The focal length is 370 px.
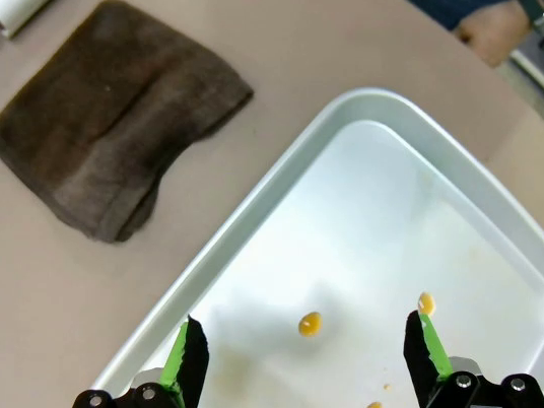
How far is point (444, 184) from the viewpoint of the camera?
0.272 metres

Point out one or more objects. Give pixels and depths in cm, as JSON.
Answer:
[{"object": "silver tray", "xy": [271, 218], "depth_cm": 25.2}]

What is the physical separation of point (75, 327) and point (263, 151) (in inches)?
7.33

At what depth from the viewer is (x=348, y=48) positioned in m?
0.291

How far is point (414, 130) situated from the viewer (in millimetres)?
265

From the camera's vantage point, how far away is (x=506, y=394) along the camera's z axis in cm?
7.9

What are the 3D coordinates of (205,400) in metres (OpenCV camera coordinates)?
(-0.046, 0.132, 0.224)

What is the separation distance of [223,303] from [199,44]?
19.4 cm

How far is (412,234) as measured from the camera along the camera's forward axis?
0.262 metres

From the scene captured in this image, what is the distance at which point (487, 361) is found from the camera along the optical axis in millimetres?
246

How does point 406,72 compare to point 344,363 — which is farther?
point 406,72

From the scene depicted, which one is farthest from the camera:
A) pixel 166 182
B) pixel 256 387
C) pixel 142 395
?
pixel 166 182

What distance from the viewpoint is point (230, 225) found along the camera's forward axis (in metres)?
0.224

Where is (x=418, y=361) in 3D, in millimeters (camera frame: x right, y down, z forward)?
(51, 55, 114)

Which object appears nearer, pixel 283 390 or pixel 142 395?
pixel 142 395

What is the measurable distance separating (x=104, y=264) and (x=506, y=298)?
0.316m

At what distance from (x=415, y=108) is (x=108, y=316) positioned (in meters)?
0.266

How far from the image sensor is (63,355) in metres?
0.223
